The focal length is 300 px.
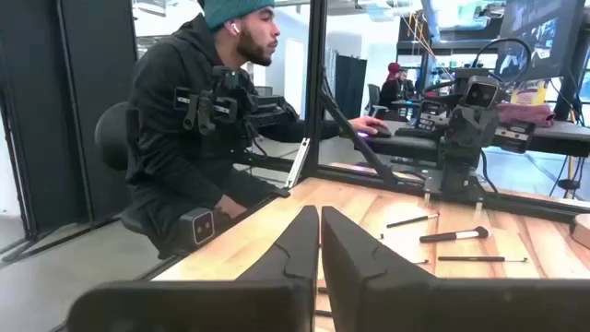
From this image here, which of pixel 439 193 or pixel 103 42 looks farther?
pixel 103 42

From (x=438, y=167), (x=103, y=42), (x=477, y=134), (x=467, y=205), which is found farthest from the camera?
(x=103, y=42)

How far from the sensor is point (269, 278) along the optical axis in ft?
0.19

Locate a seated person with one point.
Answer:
[159, 120]

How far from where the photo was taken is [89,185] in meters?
1.84

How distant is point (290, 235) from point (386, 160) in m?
1.02

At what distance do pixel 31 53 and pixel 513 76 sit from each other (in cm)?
220.9

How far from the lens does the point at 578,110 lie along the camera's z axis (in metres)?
1.06

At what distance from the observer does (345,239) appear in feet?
0.26

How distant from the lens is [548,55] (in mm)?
830

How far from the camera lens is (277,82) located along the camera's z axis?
4732mm

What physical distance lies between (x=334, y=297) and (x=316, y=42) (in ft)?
2.39

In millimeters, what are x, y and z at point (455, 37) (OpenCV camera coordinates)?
(2325, -1840, 4215)

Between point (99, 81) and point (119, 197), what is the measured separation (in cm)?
75.2

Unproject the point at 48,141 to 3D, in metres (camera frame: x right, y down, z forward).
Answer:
(-1.364, -0.142, 1.659)

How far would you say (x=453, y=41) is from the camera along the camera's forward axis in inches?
166.89

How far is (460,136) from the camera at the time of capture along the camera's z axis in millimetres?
513

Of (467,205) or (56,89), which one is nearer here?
(467,205)
